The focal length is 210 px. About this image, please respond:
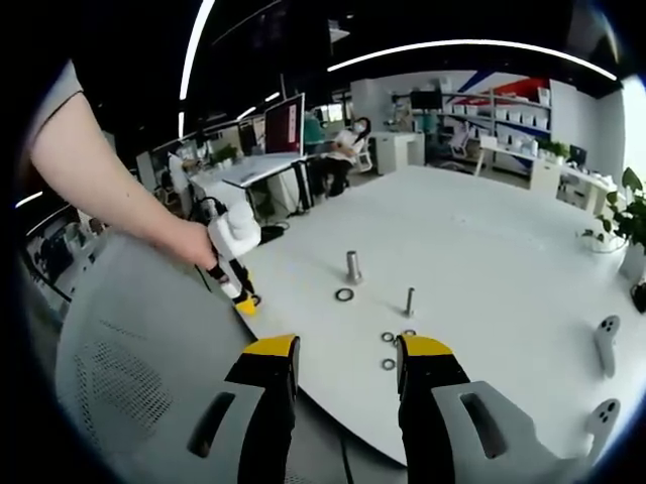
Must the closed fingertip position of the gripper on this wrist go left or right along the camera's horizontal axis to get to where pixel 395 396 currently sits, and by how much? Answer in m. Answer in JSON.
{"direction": "right", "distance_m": 0.058}

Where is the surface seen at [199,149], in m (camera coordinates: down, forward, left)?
(-1.970, 3.516, 2.954)

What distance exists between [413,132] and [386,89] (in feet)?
7.03

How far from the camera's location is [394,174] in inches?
39.96

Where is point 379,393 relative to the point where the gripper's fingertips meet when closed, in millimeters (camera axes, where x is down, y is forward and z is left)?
(133, 87, -39)

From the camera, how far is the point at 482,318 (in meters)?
0.28

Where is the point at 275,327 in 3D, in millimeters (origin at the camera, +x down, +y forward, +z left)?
(143, 330, 108)

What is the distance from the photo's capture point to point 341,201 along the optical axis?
0.77 meters

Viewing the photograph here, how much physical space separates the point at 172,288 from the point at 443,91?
5.84 meters

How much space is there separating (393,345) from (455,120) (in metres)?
5.32

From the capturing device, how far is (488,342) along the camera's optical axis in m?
0.24

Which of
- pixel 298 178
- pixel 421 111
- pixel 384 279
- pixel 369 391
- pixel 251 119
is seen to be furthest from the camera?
pixel 251 119

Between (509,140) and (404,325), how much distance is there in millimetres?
5130

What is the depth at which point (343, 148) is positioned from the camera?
2.59m

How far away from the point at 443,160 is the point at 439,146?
30.6 centimetres

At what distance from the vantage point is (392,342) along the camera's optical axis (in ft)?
0.92

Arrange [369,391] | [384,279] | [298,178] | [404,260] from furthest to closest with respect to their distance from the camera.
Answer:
1. [298,178]
2. [404,260]
3. [384,279]
4. [369,391]

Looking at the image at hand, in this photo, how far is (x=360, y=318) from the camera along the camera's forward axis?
329 mm

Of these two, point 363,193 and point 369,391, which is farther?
point 363,193

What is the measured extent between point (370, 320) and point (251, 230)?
22.7cm

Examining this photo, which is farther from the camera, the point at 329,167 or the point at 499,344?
the point at 329,167

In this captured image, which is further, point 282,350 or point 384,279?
point 384,279

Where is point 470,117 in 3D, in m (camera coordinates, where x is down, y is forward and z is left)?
(-2.874, 3.596, -3.026)

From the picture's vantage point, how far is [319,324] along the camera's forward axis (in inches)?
12.93

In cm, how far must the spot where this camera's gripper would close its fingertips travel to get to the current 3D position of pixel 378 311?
22.3

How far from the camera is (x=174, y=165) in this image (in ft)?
8.07

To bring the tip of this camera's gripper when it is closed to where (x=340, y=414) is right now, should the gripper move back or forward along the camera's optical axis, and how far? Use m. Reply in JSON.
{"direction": "forward", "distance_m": 0.068}
